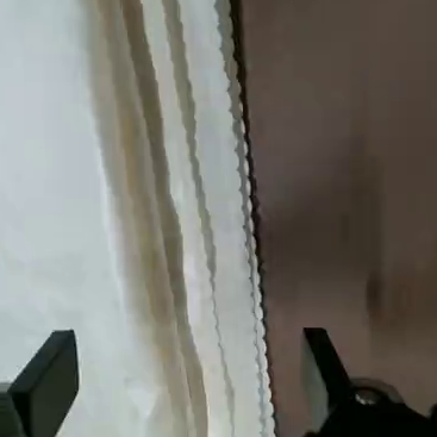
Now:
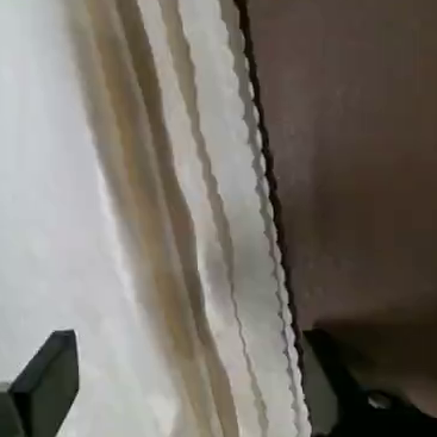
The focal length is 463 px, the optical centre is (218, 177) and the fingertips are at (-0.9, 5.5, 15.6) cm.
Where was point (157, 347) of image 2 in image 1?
[142, 342]
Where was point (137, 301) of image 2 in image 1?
[127, 304]
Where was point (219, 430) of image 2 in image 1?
[191, 417]
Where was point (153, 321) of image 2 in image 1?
[140, 320]
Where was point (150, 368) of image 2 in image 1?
[133, 362]
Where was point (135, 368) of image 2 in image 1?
[117, 362]
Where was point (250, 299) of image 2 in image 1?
[229, 302]
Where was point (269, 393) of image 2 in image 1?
[238, 381]
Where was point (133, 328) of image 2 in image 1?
[120, 325]
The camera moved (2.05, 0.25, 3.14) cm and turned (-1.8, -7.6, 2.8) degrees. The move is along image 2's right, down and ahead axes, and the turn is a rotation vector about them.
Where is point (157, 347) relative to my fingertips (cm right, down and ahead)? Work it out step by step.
Same point in image 1: (142, 342)
Lens distortion: small
Corrected for the turn = (142, 342) rotated by (1.8, 7.6, -2.8) degrees = (212, 326)
Shift in x = 212 - 157 = 55 px
Pixels from centre = 212 - 218 = -6 px
Depth = (focal length * move right - pixels from centre * move ahead) / shift = (463 * 2.05 - (-6) * 3.14) / 55 = (949.15 - (-18.84)) / 55 = 967.99 / 55 = 17.6 cm
Right of the camera = (x - centre x) * depth / focal length = (157 - 218) * 17.6 / 463 = -2.3 cm
Down from the camera = (y - centre y) * depth / focal length = (347 - 177) * 17.6 / 463 = 6.5 cm
Offset = (right, down, depth) - fingertips = (-2.3, 6.5, 17.6) - (-0.9, 5.5, 15.6) = (-1.4, 1.0, 2.0) cm
Between the fingers? no
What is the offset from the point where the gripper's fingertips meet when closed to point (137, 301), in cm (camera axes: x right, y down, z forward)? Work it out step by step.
Same point in image 1: (127, 304)
Lens distortion: small
Corrected for the turn = (127, 304) rotated by (1.8, 7.6, -2.8) degrees = (196, 289)
Shift in x = 196 - 137 = 59 px
Pixels from centre = 196 - 218 = -22 px
Depth = (focal length * move right - pixels from centre * move ahead) / shift = (463 * 2.05 - (-22) * 3.14) / 59 = (949.15 - (-69.08)) / 59 = 1018.23 / 59 = 17.3 cm
Right of the camera = (x - centre x) * depth / focal length = (137 - 218) * 17.3 / 463 = -3.0 cm
Down from the camera = (y - centre y) * depth / focal length = (301 - 177) * 17.3 / 463 = 4.6 cm
Offset = (right, down, depth) - fingertips = (-3.0, 4.6, 17.3) - (-0.9, 5.5, 15.6) = (-2.1, -0.9, 1.7) cm
Between the fingers? no
